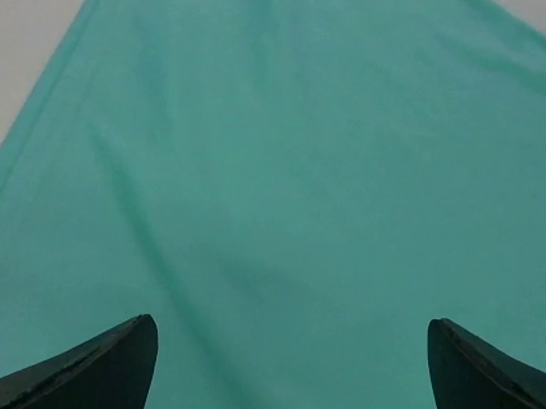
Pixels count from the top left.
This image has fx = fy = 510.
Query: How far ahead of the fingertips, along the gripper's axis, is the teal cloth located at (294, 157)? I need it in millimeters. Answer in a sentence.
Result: The teal cloth located at (294, 157) lies ahead of the gripper tips, along the gripper axis, by 184 mm.
